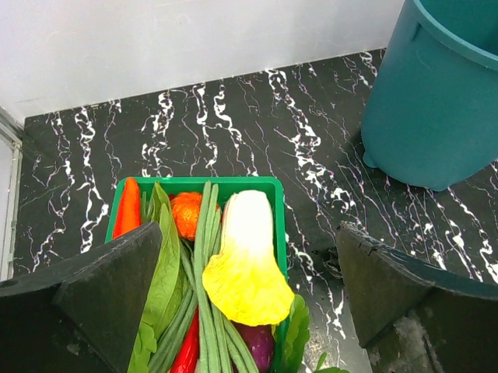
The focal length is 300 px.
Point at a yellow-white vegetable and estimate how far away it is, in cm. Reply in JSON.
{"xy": [244, 283], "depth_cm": 34.2}
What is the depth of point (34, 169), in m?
0.536
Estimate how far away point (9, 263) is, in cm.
45.9
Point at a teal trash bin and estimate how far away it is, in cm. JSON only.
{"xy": [429, 124], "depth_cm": 38.1}
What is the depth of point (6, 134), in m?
0.560
